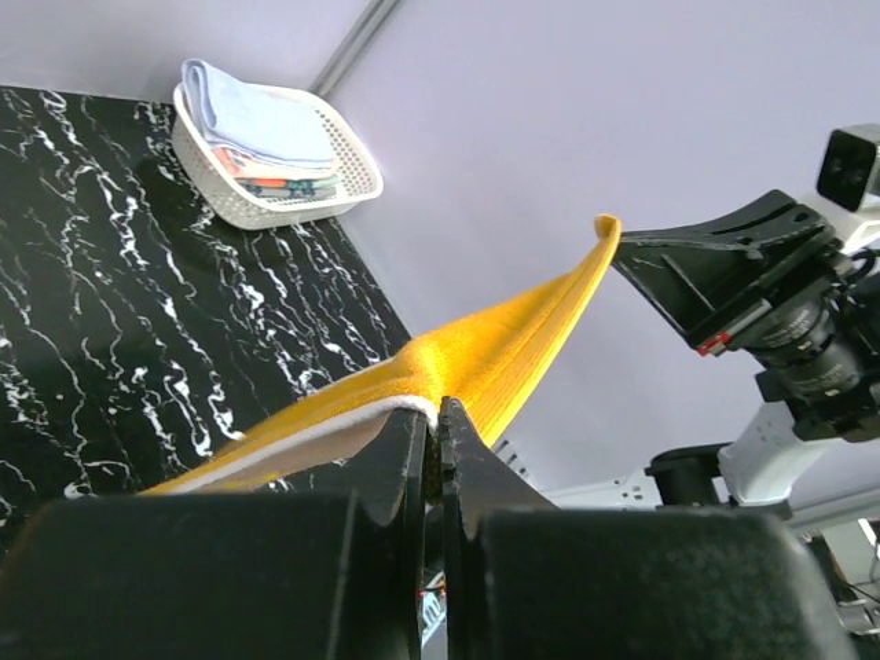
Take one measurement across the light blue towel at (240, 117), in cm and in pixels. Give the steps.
True span ≈ 24.5 cm
Endpoints: (186, 95), (333, 157)
Span in the image = √((333 - 186)² + (157 - 95)²) = 160 px
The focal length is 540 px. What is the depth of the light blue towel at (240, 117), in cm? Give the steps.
Distance from the camera = focal length × true span / span in the image = 540 × 24.5 / 160 = 82.7 cm
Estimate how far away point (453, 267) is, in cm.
97.3
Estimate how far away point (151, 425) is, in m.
0.580
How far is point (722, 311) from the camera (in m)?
0.328
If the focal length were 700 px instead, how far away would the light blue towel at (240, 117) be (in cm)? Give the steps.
Distance from the camera = focal length × true span / span in the image = 700 × 24.5 / 160 = 107.2 cm
